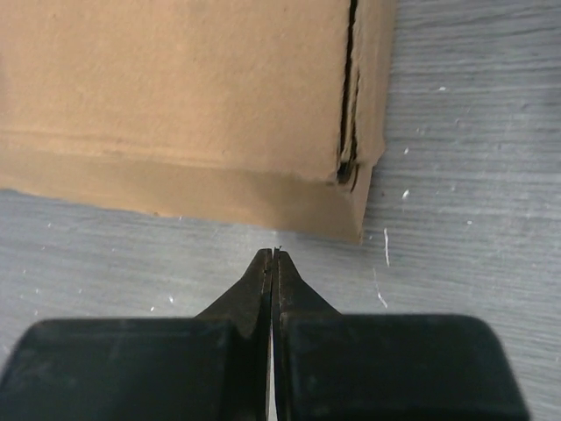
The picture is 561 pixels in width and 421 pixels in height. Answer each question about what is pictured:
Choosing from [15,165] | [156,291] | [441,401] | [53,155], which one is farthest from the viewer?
[156,291]

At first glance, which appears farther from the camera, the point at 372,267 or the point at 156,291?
the point at 156,291

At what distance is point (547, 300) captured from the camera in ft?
0.440

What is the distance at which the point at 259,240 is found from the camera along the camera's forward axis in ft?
0.565

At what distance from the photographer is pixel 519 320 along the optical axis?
14.0 centimetres

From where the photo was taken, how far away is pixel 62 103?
0.108 m

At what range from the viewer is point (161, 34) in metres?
0.092

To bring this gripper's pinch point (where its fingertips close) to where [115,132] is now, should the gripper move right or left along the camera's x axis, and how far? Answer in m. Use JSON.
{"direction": "left", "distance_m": 0.046}

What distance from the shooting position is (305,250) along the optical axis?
0.541ft

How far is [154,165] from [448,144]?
0.106 metres

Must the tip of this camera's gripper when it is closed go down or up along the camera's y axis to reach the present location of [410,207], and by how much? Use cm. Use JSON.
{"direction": "up", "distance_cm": 2.1}

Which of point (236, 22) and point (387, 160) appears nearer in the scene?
point (236, 22)

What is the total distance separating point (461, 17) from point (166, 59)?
3.92 inches

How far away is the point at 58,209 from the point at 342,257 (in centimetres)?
18.0

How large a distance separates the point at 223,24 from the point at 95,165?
0.064 m

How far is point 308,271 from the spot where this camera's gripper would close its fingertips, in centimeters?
2.8

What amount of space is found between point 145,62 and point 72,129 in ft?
0.113

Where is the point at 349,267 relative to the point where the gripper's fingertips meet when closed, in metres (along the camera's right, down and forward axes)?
(0.036, 0.007, 0.010)

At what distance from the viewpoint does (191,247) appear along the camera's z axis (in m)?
0.189

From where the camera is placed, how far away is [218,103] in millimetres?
88

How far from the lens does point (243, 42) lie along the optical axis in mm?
83

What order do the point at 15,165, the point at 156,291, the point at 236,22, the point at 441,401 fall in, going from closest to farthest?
the point at 441,401 → the point at 236,22 → the point at 15,165 → the point at 156,291

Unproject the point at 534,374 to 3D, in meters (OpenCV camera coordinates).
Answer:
(0.110, 0.068, 0.145)

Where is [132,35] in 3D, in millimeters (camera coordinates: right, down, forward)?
(-40, -50, 96)

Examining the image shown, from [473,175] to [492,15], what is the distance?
5.4 cm

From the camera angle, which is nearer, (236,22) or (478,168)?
(236,22)

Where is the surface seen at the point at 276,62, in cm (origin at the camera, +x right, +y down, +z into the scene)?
(0.0, -3.6, 8.1)
